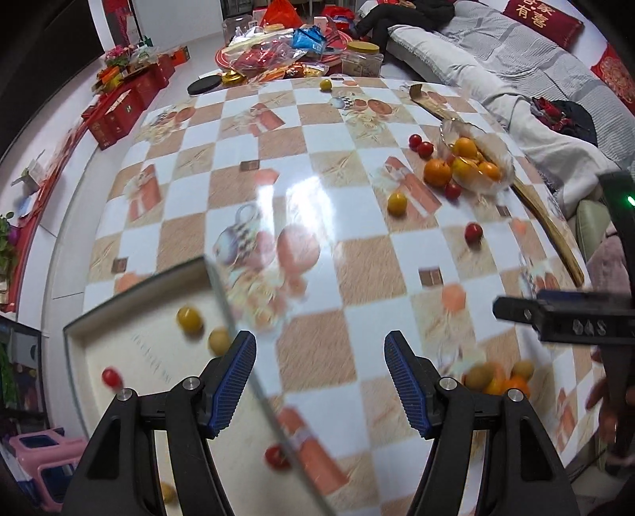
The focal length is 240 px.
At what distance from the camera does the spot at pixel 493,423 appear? about 5.6 centimeters
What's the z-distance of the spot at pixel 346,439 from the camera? about 17.2 centimeters
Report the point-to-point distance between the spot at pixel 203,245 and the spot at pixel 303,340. about 14.3 centimeters
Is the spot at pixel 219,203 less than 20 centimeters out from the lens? no
